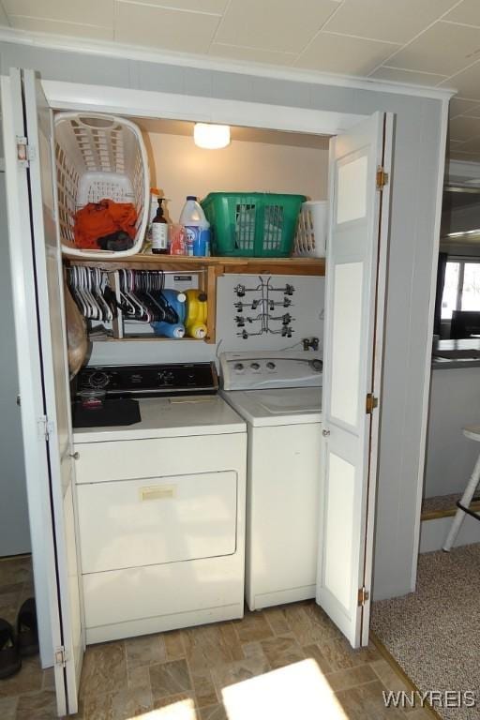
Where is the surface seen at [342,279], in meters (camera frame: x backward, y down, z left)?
(-1.90, -0.33, -0.42)

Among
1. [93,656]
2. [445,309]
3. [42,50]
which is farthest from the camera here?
[445,309]

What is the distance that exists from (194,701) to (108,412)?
1.18m

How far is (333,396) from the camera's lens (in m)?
2.02

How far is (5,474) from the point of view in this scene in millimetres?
2588

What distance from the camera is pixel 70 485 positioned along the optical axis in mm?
1788

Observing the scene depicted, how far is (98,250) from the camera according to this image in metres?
1.95

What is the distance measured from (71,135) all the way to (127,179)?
456mm

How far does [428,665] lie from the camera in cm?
191

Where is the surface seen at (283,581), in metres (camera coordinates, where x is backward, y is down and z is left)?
(-2.22, 1.05, -0.21)

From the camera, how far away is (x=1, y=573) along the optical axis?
2.50 m

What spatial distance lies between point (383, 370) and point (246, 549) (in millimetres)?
1050

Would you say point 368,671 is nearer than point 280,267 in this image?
Yes

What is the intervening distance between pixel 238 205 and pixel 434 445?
195 centimetres

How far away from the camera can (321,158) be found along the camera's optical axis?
2742 millimetres

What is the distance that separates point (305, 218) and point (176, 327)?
85cm

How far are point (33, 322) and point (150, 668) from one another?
1465 mm

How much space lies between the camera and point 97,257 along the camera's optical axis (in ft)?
6.44

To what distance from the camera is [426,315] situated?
2146mm

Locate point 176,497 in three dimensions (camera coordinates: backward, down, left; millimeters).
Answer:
(-1987, 583, 269)

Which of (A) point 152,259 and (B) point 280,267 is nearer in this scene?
(A) point 152,259

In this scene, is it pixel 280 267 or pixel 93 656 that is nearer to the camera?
pixel 93 656

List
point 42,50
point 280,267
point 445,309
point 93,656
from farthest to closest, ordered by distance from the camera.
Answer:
point 445,309 → point 280,267 → point 93,656 → point 42,50
